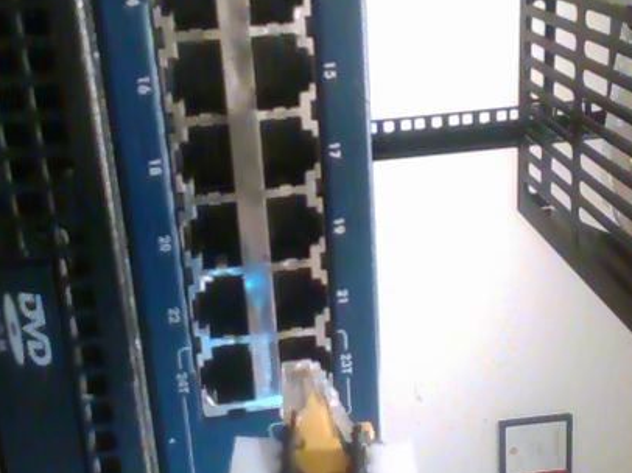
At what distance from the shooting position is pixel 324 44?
159 mm

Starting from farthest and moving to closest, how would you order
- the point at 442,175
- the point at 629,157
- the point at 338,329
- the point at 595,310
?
the point at 595,310 → the point at 442,175 → the point at 629,157 → the point at 338,329

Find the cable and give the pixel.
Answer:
[319,469]

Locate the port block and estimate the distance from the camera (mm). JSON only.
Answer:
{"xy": [245, 181], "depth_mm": 166}

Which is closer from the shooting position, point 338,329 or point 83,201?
point 83,201

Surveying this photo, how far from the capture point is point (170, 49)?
6.17 inches

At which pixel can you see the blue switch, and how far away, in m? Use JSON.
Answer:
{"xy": [142, 195], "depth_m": 0.164}

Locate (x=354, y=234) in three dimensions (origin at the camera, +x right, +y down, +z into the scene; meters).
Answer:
(0.007, 0.000, 0.173)

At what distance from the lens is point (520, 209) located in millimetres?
637

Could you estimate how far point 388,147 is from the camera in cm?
94.1

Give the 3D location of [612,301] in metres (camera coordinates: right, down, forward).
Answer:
(0.150, 0.033, 0.479)

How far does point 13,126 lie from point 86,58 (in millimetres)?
16

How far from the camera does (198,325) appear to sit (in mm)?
175

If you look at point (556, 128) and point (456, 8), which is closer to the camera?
point (556, 128)

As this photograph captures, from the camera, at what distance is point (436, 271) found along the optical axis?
4.30 metres

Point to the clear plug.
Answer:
[310,388]

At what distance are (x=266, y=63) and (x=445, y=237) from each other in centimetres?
406.8

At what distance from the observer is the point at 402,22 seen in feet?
3.55

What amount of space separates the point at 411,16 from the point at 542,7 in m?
0.53

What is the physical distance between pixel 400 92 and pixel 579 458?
4222 mm

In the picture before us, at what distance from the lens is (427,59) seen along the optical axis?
1102 millimetres
